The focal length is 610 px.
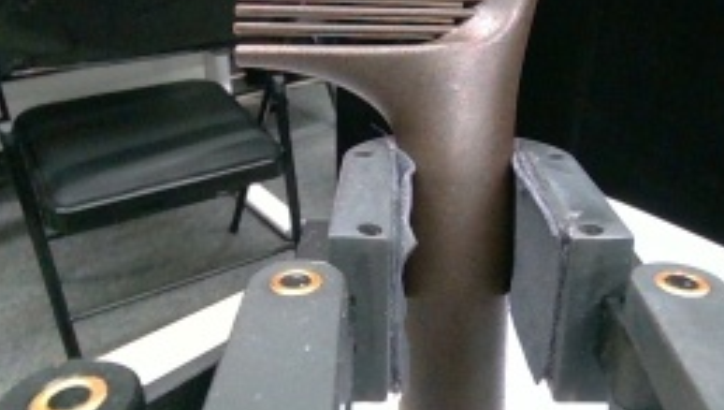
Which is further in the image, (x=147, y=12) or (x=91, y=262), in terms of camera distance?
(x=91, y=262)

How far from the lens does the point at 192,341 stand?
38.8 cm

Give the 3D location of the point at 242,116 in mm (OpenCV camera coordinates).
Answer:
(-221, -167, 1167)

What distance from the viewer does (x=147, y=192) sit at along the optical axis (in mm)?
966

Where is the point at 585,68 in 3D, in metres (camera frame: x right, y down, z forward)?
(0.472, -0.288, 1.245)

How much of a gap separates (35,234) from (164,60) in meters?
0.652

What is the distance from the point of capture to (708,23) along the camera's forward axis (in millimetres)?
987

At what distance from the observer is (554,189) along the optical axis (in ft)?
0.290

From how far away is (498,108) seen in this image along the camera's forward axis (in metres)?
0.096

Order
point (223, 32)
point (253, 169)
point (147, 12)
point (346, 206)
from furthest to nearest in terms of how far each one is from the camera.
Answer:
point (253, 169)
point (223, 32)
point (147, 12)
point (346, 206)

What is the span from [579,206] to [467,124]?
0.022 meters

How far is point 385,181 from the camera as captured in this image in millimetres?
91

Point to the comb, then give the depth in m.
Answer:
(456, 108), 0.095 m

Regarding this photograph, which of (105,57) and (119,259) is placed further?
(119,259)

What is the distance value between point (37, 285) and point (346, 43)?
149.4 centimetres

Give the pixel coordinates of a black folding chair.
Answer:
(119, 91)

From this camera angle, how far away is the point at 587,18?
3.938 feet

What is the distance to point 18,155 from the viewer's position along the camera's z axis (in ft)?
3.039
